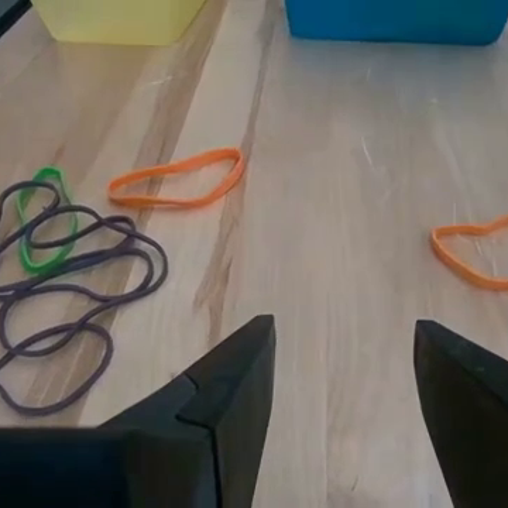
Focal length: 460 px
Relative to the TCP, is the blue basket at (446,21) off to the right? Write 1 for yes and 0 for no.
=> 1
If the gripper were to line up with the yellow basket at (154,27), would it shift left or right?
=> left
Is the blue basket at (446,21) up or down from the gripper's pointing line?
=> up
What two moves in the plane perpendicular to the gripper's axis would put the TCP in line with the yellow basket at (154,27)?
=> 129 mm to the left / 98 mm up
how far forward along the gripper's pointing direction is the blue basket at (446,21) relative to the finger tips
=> roughly 287 mm
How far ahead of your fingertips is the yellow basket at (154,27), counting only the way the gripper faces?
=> roughly 299 mm
